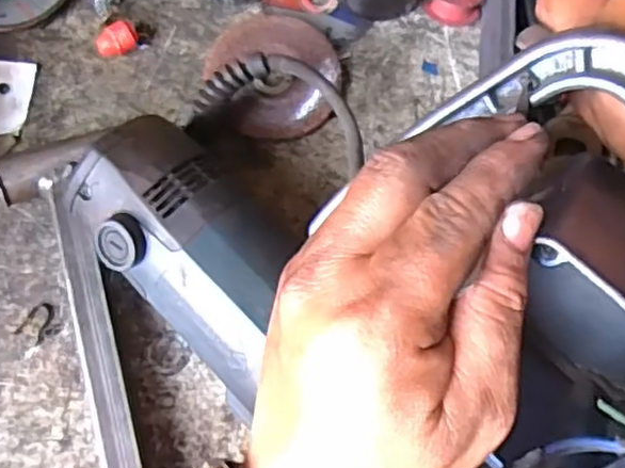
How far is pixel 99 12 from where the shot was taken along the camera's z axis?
0.45 metres

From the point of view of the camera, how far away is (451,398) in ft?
0.69

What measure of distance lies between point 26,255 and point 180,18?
0.645 ft

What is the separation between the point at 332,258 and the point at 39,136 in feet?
0.97

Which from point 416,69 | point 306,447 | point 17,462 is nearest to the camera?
point 306,447

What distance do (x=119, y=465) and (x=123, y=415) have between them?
26mm

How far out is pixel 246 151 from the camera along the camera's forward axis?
45.3cm

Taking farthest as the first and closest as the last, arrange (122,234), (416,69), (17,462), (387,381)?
(416,69) > (17,462) > (122,234) > (387,381)

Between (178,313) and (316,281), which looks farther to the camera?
(178,313)

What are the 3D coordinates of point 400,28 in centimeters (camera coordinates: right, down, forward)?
(6.1, -14.6, 48.8)

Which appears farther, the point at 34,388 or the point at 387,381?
the point at 34,388

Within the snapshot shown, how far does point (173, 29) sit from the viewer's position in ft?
1.53

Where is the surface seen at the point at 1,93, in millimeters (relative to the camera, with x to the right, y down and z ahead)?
(-211, -95, 438)

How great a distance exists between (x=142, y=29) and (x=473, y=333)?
13.58 inches

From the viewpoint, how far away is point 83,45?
1.503 feet

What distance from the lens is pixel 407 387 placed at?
203 millimetres

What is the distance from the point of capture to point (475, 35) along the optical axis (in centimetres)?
49.0

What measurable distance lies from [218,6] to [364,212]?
31.0cm

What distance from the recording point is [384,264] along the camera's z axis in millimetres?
211

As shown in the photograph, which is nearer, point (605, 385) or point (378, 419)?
point (378, 419)

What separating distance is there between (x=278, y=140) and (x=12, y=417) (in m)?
0.24

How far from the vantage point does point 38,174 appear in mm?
398

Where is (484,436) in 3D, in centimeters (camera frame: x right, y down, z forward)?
(5.0, 6.0, 21.7)
